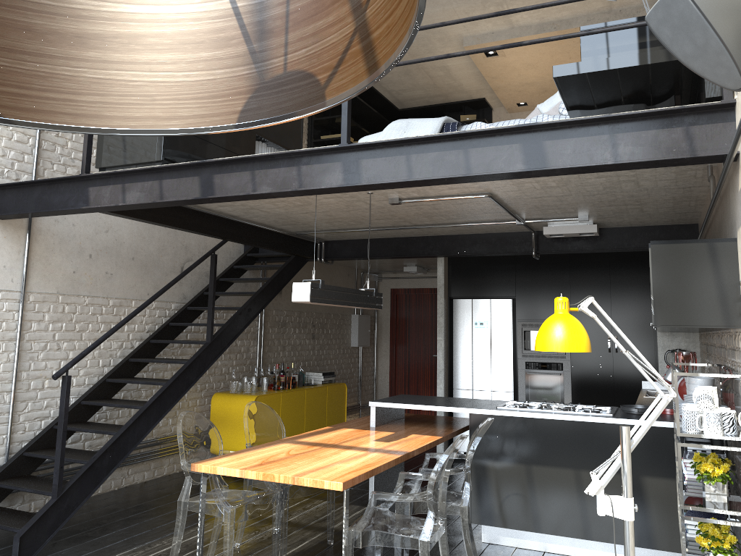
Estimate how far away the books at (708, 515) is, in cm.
359.6
